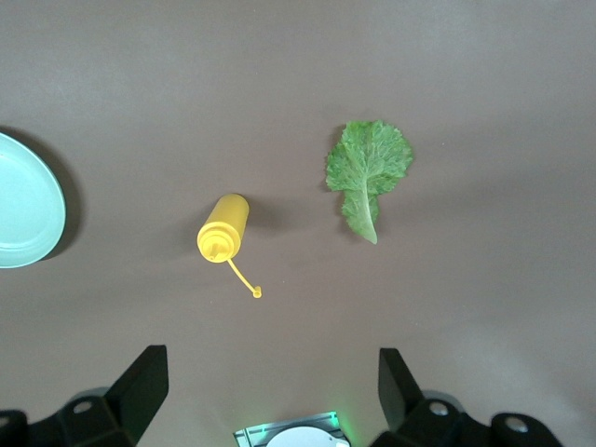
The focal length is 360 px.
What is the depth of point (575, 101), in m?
0.506
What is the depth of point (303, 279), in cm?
57.6
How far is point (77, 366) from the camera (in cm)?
60.7
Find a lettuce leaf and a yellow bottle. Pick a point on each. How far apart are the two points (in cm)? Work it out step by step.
Lettuce leaf: at (371, 157), depth ≈ 49.8 cm
Yellow bottle: at (220, 235), depth ≈ 38.6 cm
Offset in the image plane ≈ 21.1 cm
Depth offset = 49.8 - 38.6 = 11.2 cm
Total distance = sqrt(offset in the image plane^2 + depth offset^2) = sqrt(21.1^2 + 11.2^2) = 23.9 cm
